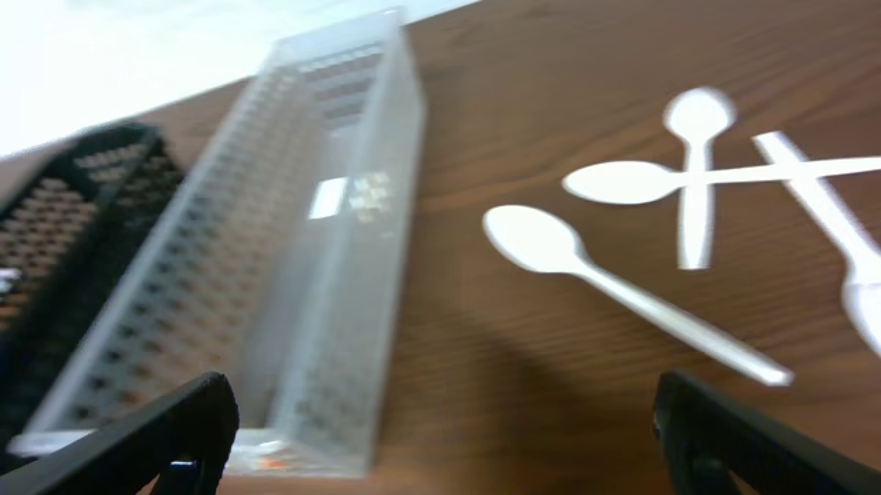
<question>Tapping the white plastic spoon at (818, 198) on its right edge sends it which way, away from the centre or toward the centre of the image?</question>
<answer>toward the centre</answer>
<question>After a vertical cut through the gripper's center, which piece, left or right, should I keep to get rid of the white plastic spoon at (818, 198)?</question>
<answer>left</answer>
